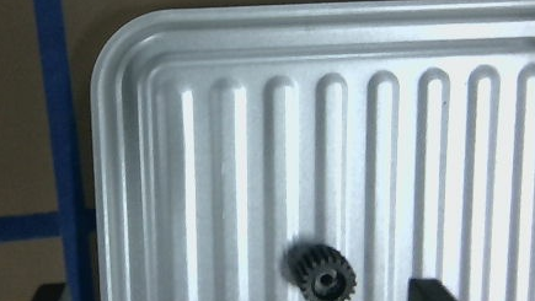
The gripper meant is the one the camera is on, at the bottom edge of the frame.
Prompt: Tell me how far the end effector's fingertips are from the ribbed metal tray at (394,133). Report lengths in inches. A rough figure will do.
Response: About 4in.

